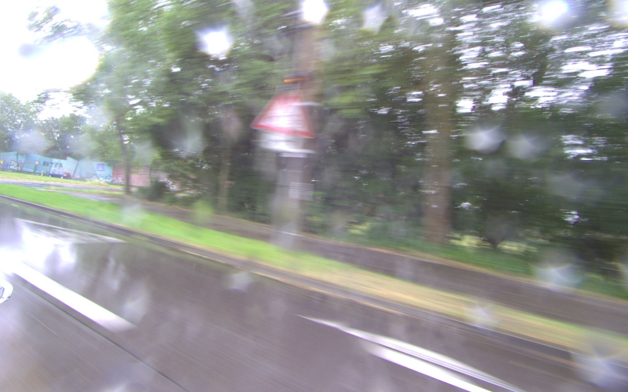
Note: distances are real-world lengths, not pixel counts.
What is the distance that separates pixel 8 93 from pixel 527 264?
343 feet

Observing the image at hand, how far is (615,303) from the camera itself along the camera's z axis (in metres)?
7.58

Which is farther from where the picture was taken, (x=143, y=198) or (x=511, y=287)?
(x=143, y=198)

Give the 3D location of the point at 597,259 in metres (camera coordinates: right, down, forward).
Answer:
(11.95, 2.23, 13.70)

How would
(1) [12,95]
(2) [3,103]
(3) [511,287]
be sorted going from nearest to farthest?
(3) [511,287], (2) [3,103], (1) [12,95]

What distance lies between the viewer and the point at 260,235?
42.5ft

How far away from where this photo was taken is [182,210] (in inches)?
814

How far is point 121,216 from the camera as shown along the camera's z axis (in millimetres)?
12602

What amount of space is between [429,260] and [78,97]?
27549mm

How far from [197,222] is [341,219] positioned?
267 inches

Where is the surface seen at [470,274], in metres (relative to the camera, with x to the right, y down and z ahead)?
(4.44, 1.91, 9.24)

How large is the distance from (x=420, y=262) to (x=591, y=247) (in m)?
10.0

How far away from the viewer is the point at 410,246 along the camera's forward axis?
11336 mm

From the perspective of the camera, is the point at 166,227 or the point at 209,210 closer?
the point at 166,227

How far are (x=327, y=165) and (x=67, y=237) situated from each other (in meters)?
9.35

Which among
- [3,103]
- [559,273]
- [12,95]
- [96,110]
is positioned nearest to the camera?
[559,273]

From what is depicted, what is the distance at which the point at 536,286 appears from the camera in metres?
8.52

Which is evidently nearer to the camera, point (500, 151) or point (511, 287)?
point (511, 287)

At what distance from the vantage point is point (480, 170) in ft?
35.3

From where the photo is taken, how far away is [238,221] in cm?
1724

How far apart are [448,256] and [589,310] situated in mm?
4105

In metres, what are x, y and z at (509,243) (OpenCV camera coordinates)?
(7.77, 1.47, 12.90)

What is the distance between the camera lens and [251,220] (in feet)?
55.2
